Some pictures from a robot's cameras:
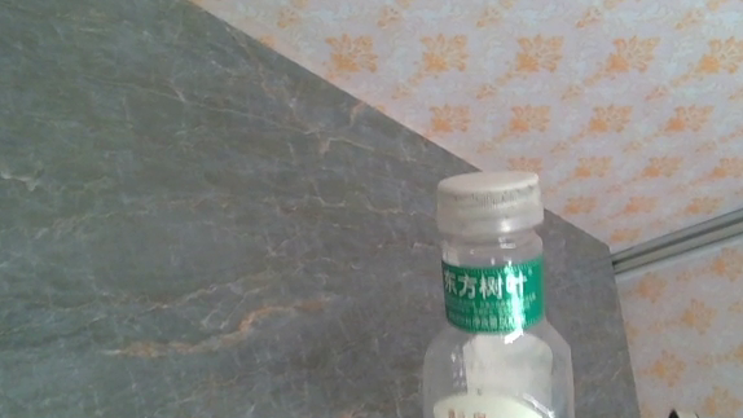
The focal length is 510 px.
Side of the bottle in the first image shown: right.
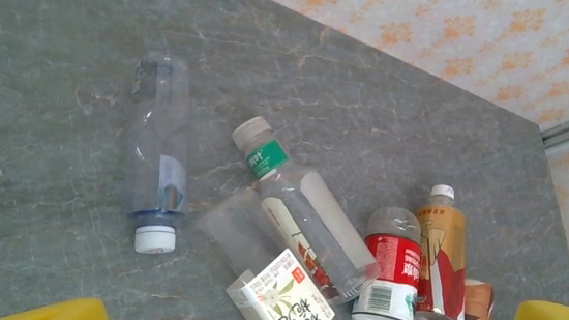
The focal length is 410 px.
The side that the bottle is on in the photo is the left.
